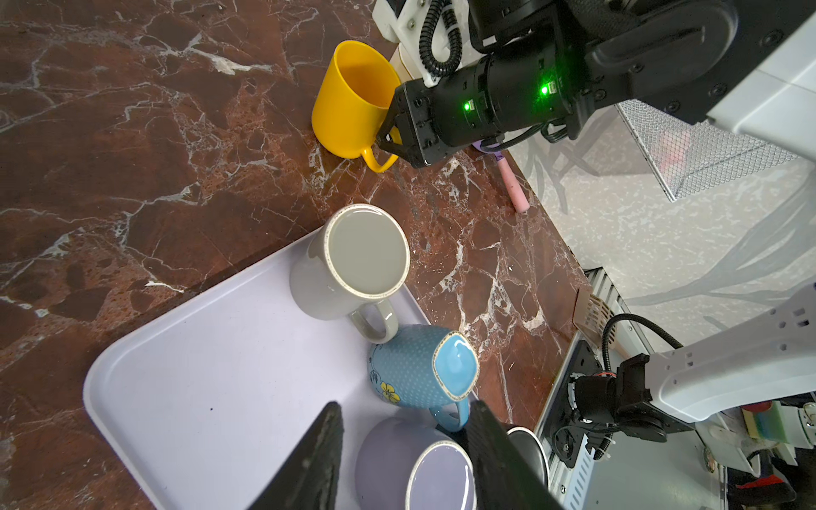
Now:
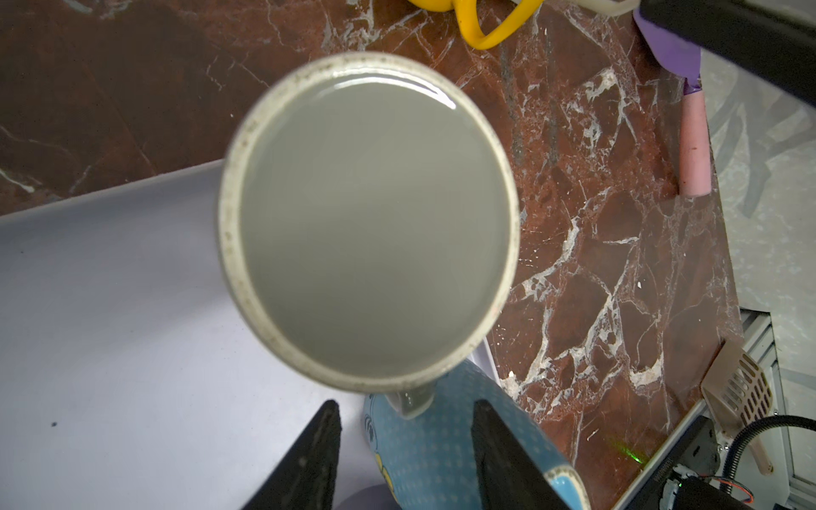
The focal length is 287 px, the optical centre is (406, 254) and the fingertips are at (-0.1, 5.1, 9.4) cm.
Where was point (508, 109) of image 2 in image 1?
[403, 193]
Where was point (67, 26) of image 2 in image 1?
[188, 212]
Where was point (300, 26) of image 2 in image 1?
[290, 183]
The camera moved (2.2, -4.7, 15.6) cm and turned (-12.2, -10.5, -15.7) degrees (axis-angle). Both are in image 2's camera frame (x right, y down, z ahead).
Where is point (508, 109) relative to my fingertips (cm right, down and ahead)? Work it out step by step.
Match in image 1: (403, 193)
Lens distortion: small
Corrected for the turn = (403, 193) rotated by (12.2, 10.5, 15.7) degrees = (485, 133)
Disparity in y = 133 - 109 = 24 px
Pixels from centre = 133 - 254 = -121 px
Depth = (focal length * move down - pixels from centre * move ahead) / disparity = (287 * (-4.7) - (-121) * 15.6) / 24 = (-1348.9 - (-1887.6)) / 24 = 538.7 / 24 = 22.4 cm
Right of the camera ~ 8.0 cm
Down from the camera ~ -10.6 cm
From the fingertips = (right, down, depth) - fingertips = (8.0, -10.6, 22.4) - (-0.1, 5.1, 9.4) = (8.1, -15.7, 13.0) cm
Between the fingers? no
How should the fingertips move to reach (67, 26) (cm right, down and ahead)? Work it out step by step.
Match in image 1: (188, 212)
Lens distortion: small
Corrected for the turn = (188, 212) rotated by (12.2, 10.5, 15.7) degrees = (275, 106)
Disparity in x = 275 - 67 = 208 px
Pixels from centre = 275 - 406 = -131 px
Depth = (focal length * move right - pixels from centre * move ahead) / disparity = (287 * 2.2 - (-131) * 15.6) / 208 = (631.4 - (-2043.6)) / 208 = 2675 / 208 = 12.9 cm
Right of the camera ~ -15.3 cm
Down from the camera ~ -9.6 cm
From the fingertips = (right, down, depth) - fingertips = (-15.3, -9.6, 12.9) - (-0.1, 5.1, 9.4) = (-15.2, -14.7, 3.5) cm
Between the fingers? no
